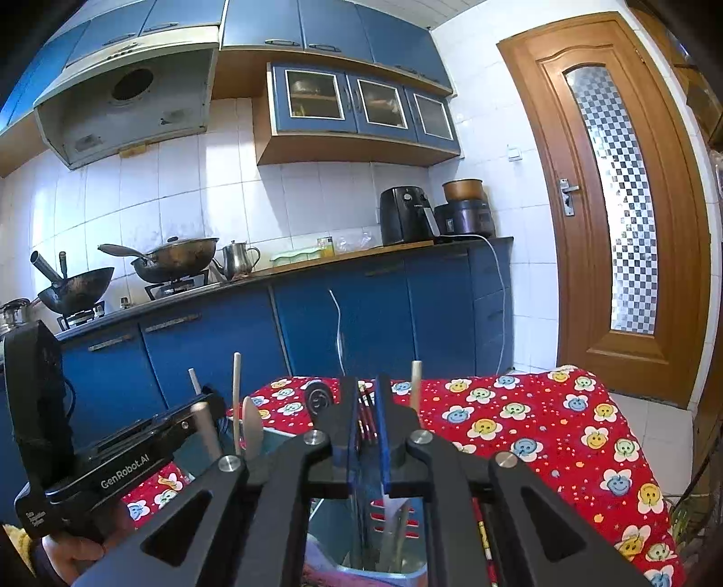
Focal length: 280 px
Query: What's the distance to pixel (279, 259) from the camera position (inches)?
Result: 44.6 inches
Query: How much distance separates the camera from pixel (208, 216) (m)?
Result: 1.018 meters
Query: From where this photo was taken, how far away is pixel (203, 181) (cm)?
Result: 98.2 centimeters
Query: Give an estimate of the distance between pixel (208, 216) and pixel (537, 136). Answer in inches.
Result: 62.9 inches
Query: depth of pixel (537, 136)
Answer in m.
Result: 0.954 meters
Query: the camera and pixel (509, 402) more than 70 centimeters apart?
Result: no
